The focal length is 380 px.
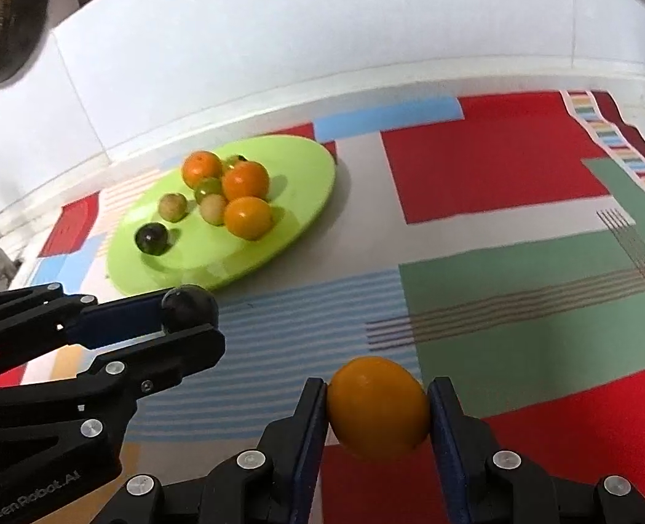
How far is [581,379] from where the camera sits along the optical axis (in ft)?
0.49

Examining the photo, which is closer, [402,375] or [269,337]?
[402,375]

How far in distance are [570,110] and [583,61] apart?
8.3 cm

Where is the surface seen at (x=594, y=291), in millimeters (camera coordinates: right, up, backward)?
(160, -15, -182)

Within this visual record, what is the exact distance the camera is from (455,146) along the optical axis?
319 mm

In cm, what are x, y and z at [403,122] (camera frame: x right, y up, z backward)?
(7.9, 14.4, -36.3)

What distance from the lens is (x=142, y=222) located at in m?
0.34

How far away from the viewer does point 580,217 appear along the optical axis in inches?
8.91

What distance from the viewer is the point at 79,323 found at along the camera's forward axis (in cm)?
13.2

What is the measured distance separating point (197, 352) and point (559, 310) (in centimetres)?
18.7

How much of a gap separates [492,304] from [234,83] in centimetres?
34.2

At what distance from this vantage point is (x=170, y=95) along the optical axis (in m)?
0.38

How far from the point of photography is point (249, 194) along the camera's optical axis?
0.968ft

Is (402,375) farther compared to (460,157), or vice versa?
(460,157)

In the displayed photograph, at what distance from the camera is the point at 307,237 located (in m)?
0.28

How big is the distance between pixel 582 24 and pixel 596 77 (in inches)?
2.69

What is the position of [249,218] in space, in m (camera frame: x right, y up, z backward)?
(-0.052, 0.031, -0.265)

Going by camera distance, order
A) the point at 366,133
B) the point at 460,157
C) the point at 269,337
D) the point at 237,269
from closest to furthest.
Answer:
1. the point at 269,337
2. the point at 237,269
3. the point at 460,157
4. the point at 366,133

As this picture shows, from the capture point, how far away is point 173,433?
0.622 ft

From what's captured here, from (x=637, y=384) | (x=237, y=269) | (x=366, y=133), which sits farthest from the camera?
(x=366, y=133)

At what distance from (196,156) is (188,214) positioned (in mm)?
58

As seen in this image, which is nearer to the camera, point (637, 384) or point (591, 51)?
point (637, 384)

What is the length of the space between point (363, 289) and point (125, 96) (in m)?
0.36
